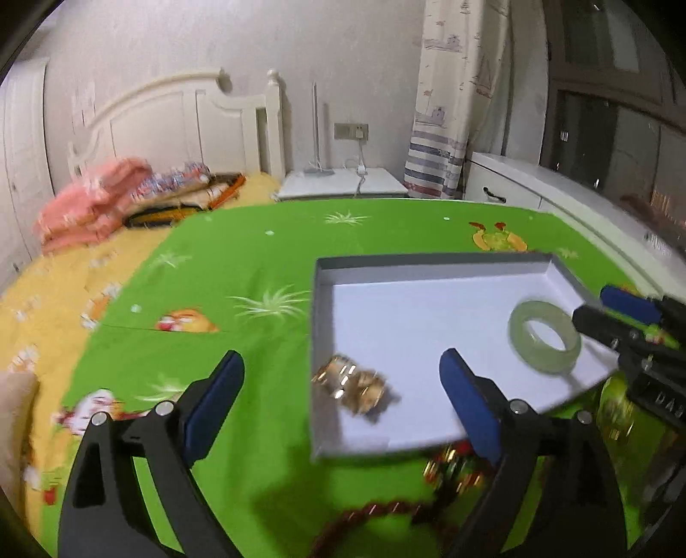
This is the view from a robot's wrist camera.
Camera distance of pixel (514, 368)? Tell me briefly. About 170 millimeters from the camera.
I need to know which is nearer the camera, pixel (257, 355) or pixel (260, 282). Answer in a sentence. It looks like pixel (257, 355) is nearer.
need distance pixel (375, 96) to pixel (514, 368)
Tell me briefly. Straight line: 1373 millimeters.
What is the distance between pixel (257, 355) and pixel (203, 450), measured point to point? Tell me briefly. 129 millimeters
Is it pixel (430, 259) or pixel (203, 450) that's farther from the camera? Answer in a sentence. That would be pixel (430, 259).
